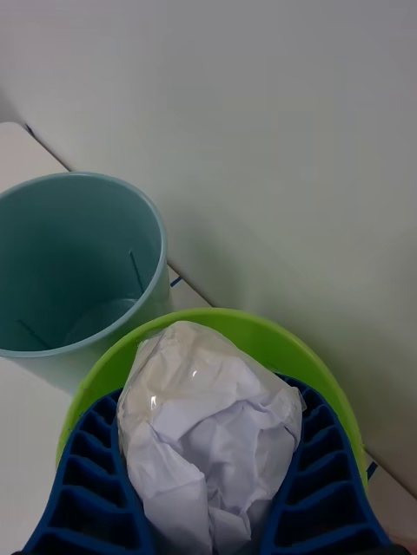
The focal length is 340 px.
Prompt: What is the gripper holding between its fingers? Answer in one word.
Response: Trash

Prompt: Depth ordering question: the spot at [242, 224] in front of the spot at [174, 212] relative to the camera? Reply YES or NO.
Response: YES

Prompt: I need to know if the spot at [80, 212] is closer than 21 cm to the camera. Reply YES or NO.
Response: NO

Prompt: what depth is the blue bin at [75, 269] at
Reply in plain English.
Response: Depth: 39.3 cm.

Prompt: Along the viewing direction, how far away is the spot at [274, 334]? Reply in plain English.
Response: Approximately 23.0 cm.

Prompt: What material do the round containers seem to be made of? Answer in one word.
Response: Plastic

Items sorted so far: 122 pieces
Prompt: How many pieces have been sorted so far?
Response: 122 pieces

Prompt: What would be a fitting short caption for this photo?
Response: Robot gripper above two bins

